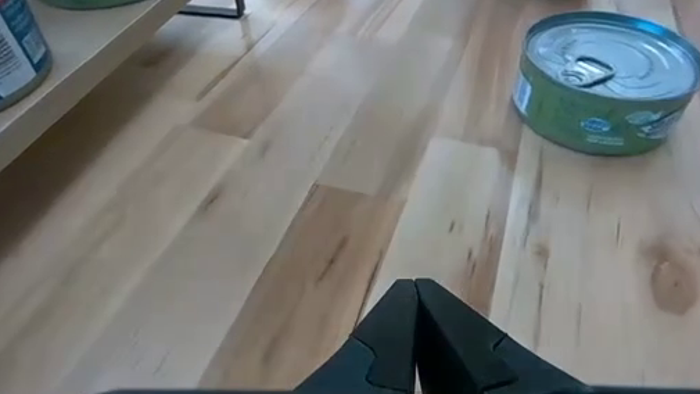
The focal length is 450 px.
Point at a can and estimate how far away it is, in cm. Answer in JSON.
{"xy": [613, 71], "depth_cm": 20.7}
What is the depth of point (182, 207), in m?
0.20
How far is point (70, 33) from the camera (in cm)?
21.3
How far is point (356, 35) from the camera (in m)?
0.30
